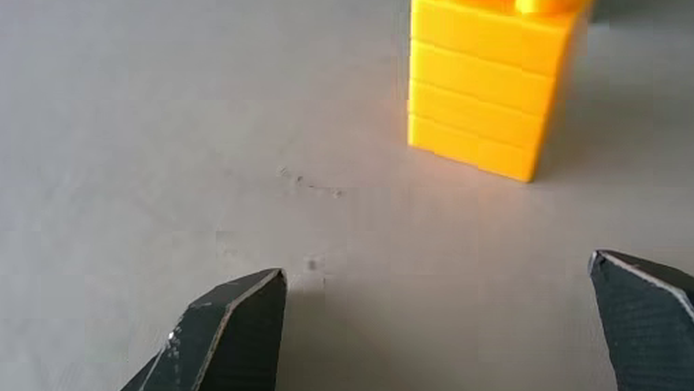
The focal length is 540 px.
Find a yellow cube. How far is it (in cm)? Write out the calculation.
Pixel: (502, 60)
Edge pixels: (412, 1), (565, 54)
Size in the image = √((565 - 412)² + (54 - 1)²) = 162 px
True size ≈ 3.3 cm
Depth = focal length × true size / size in the image = 540 × 3.3 / 162 = 11.0 cm
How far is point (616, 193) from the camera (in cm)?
12.3
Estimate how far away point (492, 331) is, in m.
0.103
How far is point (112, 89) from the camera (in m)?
0.148
